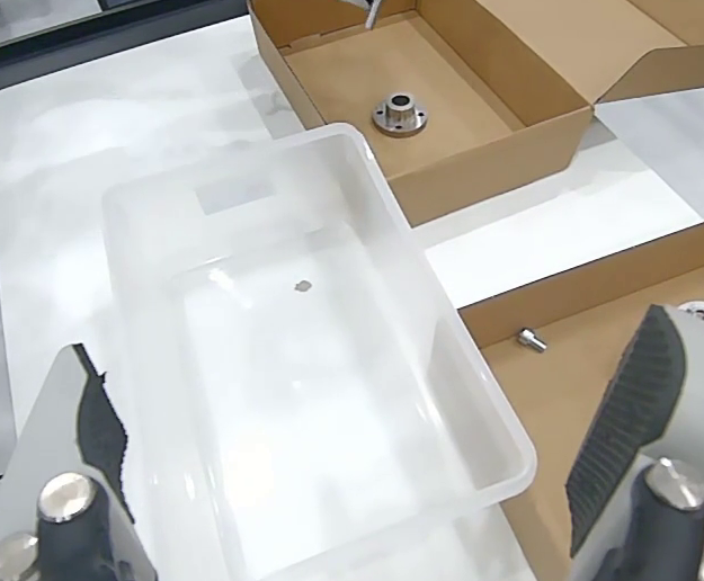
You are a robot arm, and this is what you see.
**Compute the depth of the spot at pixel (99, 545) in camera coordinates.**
~7.5 centimetres

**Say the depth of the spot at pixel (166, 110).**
~57.1 centimetres

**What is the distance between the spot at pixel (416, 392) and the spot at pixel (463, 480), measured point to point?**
~7.0 centimetres

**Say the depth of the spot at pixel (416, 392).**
~40.0 centimetres

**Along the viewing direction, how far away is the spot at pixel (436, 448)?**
~37.9 centimetres

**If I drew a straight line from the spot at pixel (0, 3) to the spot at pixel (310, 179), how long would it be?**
~202.0 centimetres

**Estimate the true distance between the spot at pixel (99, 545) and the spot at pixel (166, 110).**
~56.6 centimetres

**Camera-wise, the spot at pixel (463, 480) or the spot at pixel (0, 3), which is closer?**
The spot at pixel (463, 480)

